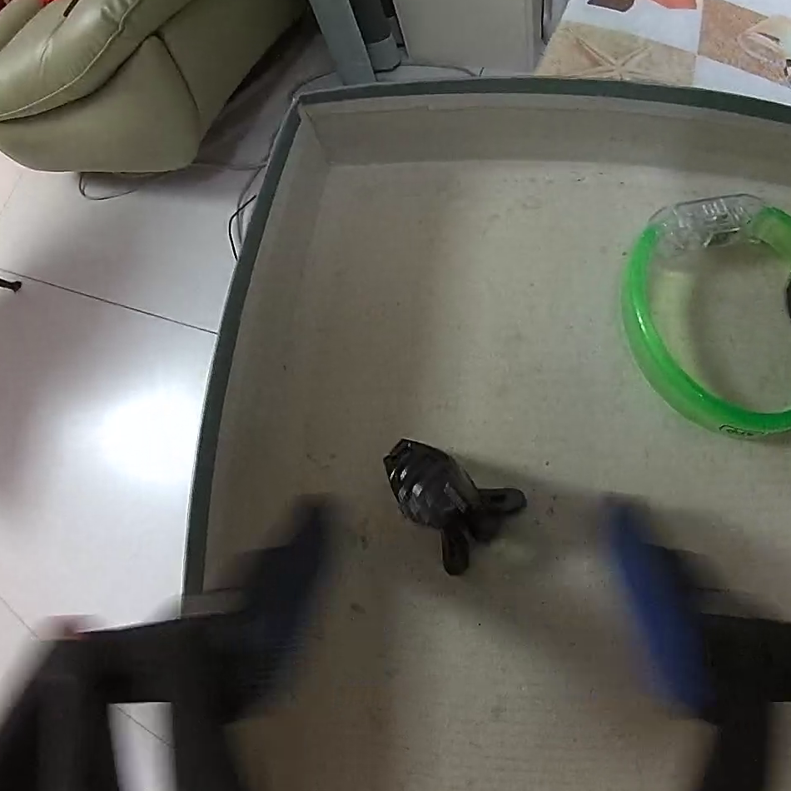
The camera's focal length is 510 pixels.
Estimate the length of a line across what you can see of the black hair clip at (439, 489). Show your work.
True size: about 3.5 cm
Opposite edges: (394, 445), (491, 539)
Size in pixels = sqrt((491 - 394)^2 + (539 - 445)^2) = 135 px
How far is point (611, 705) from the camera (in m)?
0.11
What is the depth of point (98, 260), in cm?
92.0
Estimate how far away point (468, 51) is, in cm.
90.2
